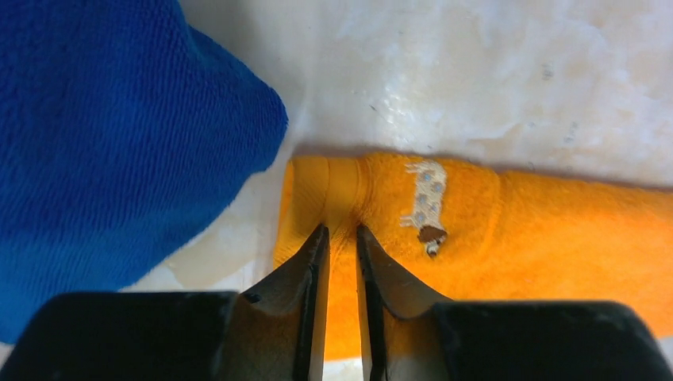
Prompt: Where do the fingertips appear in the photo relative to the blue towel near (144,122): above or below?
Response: Below.

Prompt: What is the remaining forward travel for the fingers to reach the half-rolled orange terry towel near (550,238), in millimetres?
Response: 15

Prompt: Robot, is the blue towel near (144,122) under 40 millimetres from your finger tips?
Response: No.

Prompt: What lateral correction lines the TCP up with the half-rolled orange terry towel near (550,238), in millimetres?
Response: right 109

